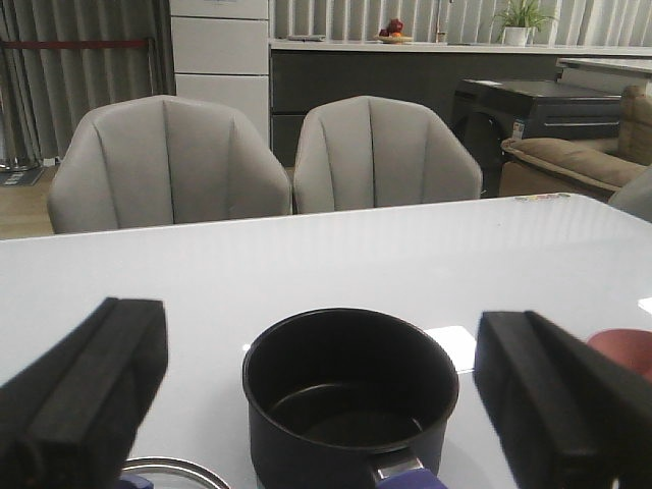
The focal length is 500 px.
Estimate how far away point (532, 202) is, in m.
1.050
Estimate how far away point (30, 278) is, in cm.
68.8
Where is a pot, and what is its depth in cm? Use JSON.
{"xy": [351, 387], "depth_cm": 49.1}
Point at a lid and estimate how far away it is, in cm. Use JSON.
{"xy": [168, 472], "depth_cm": 40.2}
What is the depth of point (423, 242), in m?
0.843
